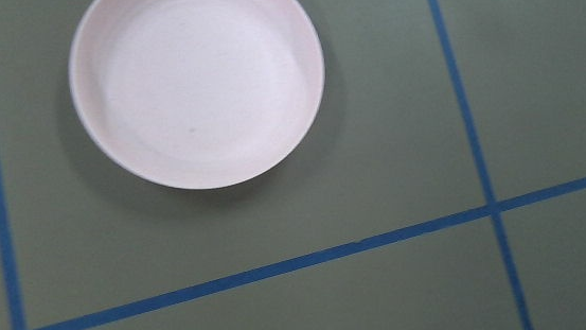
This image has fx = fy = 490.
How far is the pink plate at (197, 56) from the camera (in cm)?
39.0
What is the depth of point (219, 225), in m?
0.411
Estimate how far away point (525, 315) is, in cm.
45.2
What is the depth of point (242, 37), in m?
0.436
